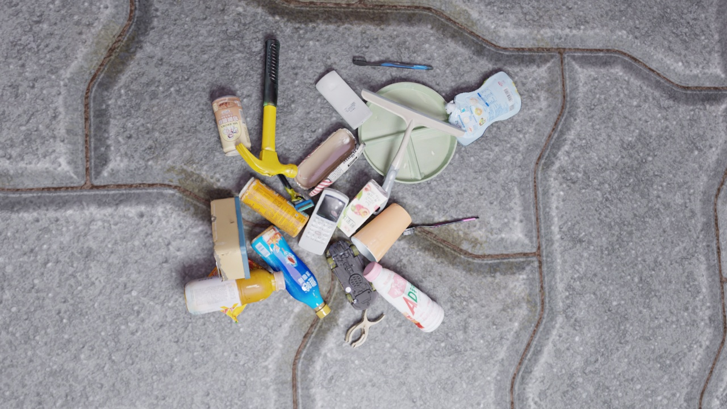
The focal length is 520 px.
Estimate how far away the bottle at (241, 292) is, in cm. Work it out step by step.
Opposite edges: (185, 298), (284, 282)
Real size ≈ 19.7 cm
Size in the image = √((284 - 185)² + (298 - 282)²) = 100 px
Depth = focal length × real size / size in the image = 520 × 19.7 / 100 = 102.4 cm
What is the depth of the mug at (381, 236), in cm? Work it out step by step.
Opposite edges: (361, 253), (405, 209)
Real size ≈ 13.4 cm
Size in the image = √((405 - 361)² + (253 - 209)²) = 62 px
Depth = focal length × real size / size in the image = 520 × 13.4 / 62 = 112.4 cm
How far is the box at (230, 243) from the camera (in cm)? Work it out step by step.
Opposite edges: (223, 198), (233, 279)
Real size ≈ 15.9 cm
Size in the image = √((233 - 223)² + (279 - 198)²) = 82 px
Depth = focal length × real size / size in the image = 520 × 15.9 / 82 = 100.8 cm
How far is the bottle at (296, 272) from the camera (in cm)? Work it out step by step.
Opposite edges: (260, 233), (326, 315)
Real size ≈ 22.0 cm
Size in the image = √((326 - 260)² + (315 - 233)²) = 105 px
Depth = focal length × real size / size in the image = 520 × 22.0 / 105 = 109.0 cm
